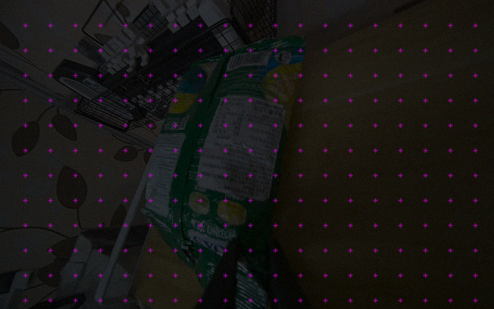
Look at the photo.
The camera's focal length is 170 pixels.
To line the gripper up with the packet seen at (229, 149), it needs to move 1.3 centimetres left.
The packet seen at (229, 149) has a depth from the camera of 10.5 centimetres.
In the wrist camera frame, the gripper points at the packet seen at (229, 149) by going up.
